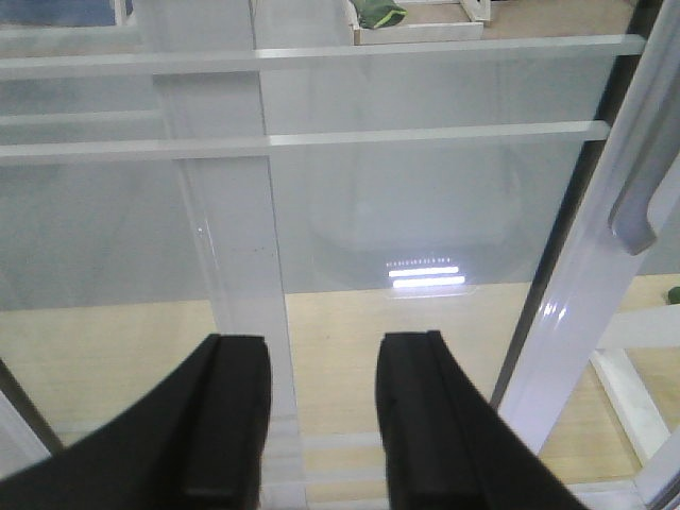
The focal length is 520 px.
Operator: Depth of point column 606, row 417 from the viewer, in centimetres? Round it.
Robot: 110
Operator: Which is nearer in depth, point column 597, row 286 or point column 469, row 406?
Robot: point column 469, row 406
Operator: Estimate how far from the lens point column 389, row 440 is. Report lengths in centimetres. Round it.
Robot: 9
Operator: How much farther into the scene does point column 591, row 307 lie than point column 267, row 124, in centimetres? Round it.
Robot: 16
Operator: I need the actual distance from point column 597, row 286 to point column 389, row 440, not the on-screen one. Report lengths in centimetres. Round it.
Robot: 51
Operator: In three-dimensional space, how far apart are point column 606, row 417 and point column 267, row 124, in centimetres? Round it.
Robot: 105
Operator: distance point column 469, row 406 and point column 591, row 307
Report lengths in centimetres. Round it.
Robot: 54
